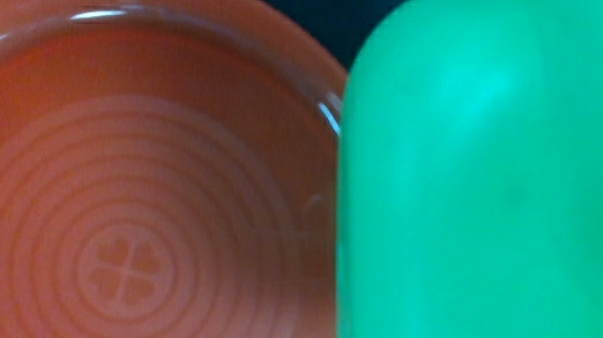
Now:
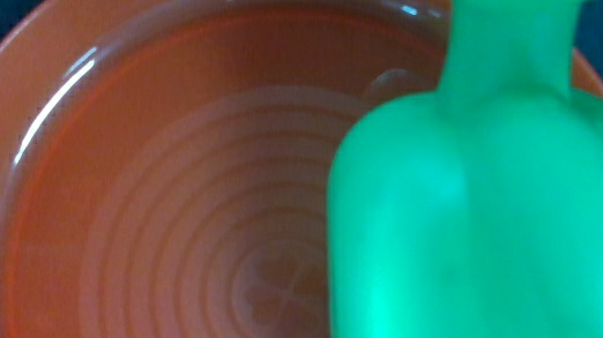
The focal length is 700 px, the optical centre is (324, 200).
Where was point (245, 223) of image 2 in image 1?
[80, 216]
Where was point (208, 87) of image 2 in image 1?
[31, 106]
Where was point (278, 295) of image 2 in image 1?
[118, 272]
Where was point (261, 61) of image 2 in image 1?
[72, 78]
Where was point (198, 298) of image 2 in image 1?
[50, 285]
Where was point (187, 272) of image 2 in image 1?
[38, 265]
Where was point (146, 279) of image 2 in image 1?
[4, 276]
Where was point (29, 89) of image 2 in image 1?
out of view
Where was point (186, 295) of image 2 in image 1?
[40, 284]
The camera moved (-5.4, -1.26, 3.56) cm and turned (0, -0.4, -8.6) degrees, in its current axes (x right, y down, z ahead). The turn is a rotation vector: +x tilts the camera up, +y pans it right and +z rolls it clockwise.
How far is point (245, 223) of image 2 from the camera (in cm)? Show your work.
Match in image 1: (80, 216)
Lens distortion: small
Without the rotation = (80, 216) rotated by (0, 0.4, 8.6) degrees = (86, 180)
Parallax in x = 86 - 245 = -159 px
Pixels from centre = 86 - 324 = -238 px
Depth = (focal length × move right - pixels from centre × move ahead) / parallax = (700 × (-5.4) - (-238) × 3.56) / (-159) = (-3780 - (-847.28)) / (-159) = -2932.72 / (-159) = 18.4 cm
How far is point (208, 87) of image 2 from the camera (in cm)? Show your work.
Match in image 1: (31, 106)
Lens distortion: small
Without the rotation = (31, 106) rotated by (0, 0.4, 8.6) degrees = (54, 64)
Parallax in x = 54 - 208 = -154 px
Pixels from centre = 54 - 324 = -270 px
Depth = (focal length × move right - pixels from centre × move ahead) / parallax = (700 × (-5.4) - (-270) × 3.56) / (-154) = (-3780 - (-961.2)) / (-154) = -2818.8 / (-154) = 18.3 cm
